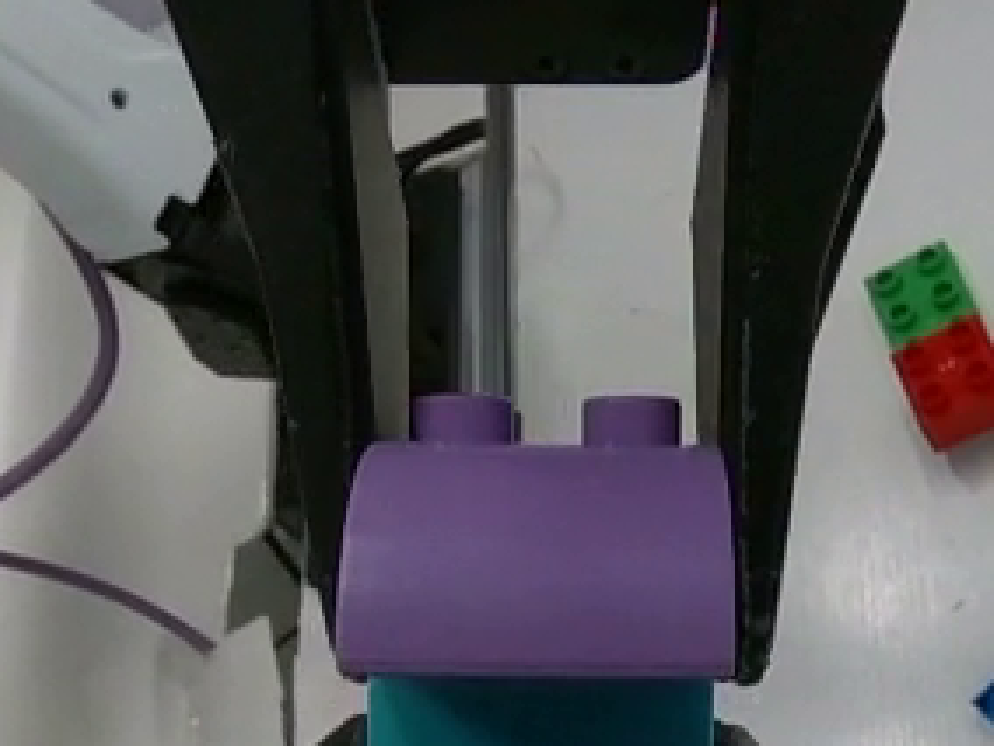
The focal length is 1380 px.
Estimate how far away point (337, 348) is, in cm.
12.3
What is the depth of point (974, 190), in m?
0.50
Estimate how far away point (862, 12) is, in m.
0.12
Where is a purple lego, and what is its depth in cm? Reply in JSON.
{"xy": [502, 555], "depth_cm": 11.1}
